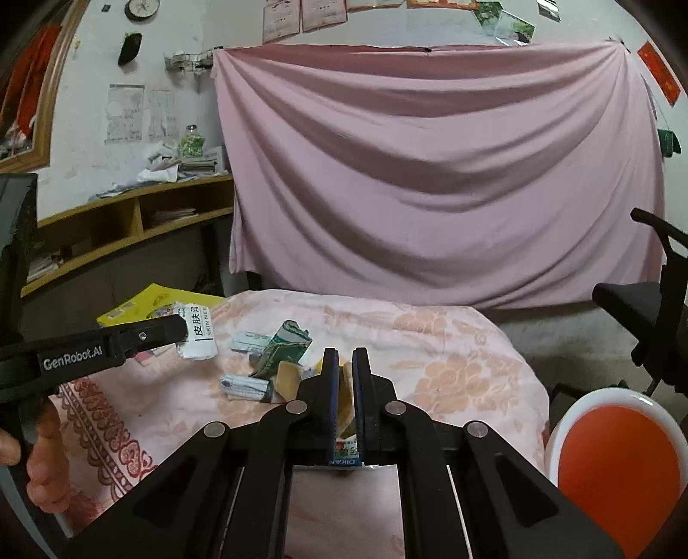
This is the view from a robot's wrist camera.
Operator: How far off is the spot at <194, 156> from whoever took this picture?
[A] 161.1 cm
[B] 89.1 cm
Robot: B
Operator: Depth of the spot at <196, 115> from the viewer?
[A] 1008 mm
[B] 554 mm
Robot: A
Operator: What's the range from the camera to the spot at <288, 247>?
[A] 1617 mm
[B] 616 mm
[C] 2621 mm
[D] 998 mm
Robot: D
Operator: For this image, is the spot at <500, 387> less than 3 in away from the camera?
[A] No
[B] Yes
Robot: A
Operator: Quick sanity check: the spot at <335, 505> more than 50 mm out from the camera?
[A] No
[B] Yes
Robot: B
